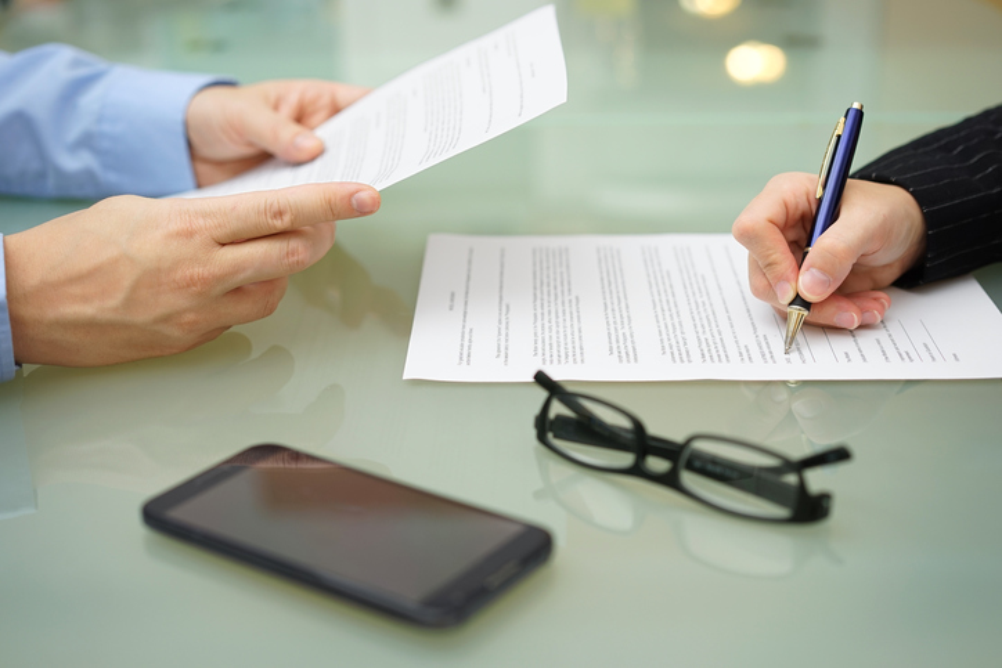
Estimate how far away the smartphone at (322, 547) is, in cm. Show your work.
Edges: (185, 482), (513, 585)
Physical size parallel to the image plane ~ 12.6 cm
Apparent size = sqrt((513 - 185)**2 + (585 - 482)**2) = 344 px
Focal length ~ 1530 px
Depth = focal length * physical size / apparent size = 1530 * 12.6 / 344 = 56.0 cm
